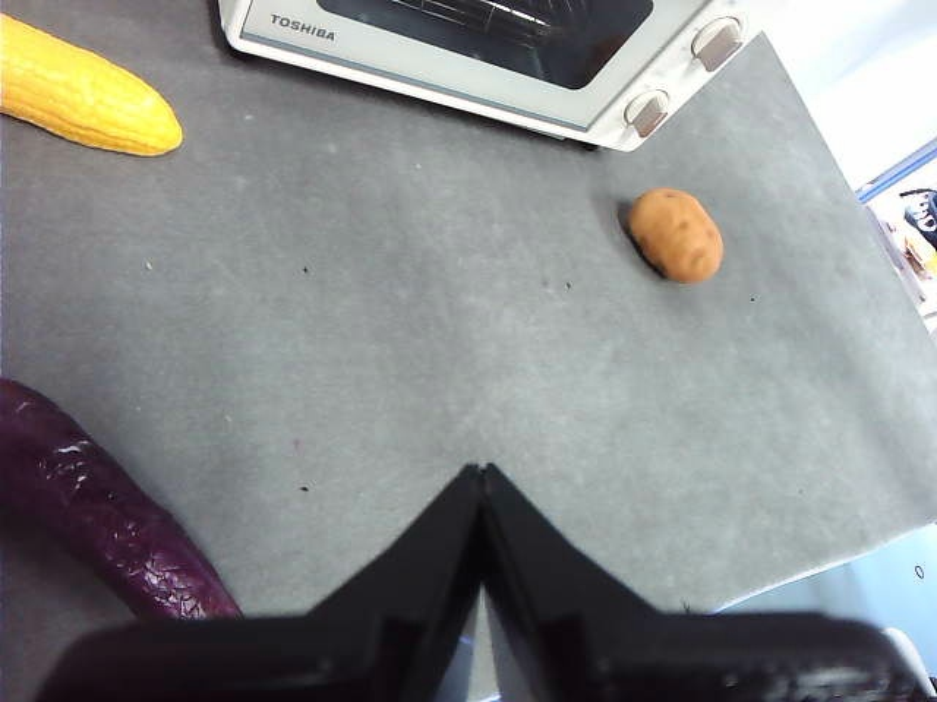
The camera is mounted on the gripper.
the dark purple eggplant seen at (60, 478) left-right offset relative to the gripper: Left by 158 millimeters
TCP advance needed to reach the dark purple eggplant seen at (60, 478): 114 millimeters
the yellow corn cob seen at (60, 87) horizontal side vs hand: Left
jaw tips to the yellow corn cob seen at (60, 87) forward along the tool axis: 251 millimeters
wrist-cam vertical offset from the gripper axis to the yellow corn cob seen at (60, 87): Up by 79 millimeters
